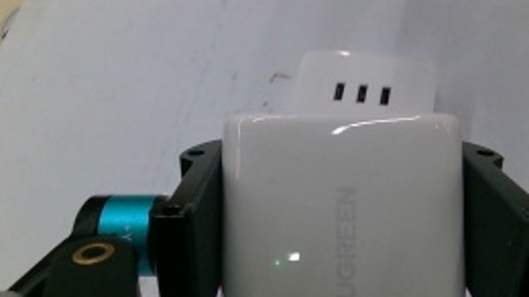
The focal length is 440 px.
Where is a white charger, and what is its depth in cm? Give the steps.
Location: (342, 259)
Edges: (224, 214), (460, 214)
Apparent size = 460 - 224 = 236 px
Physical size: about 4.8 cm
Depth = focal length * physical size / apparent size = 440 * 4.8 / 236 = 8.9 cm
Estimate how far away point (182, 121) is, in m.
0.322
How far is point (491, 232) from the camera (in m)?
0.081
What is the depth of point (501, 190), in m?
0.079
